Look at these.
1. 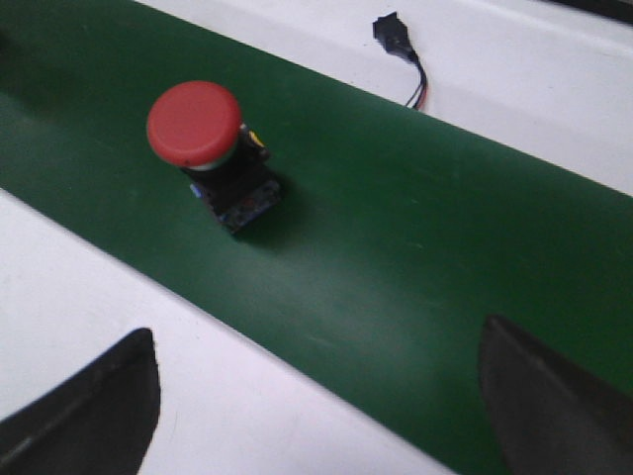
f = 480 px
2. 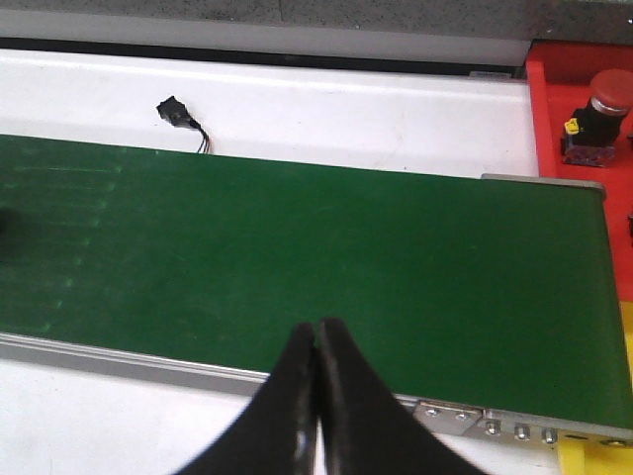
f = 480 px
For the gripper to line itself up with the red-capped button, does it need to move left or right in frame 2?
right
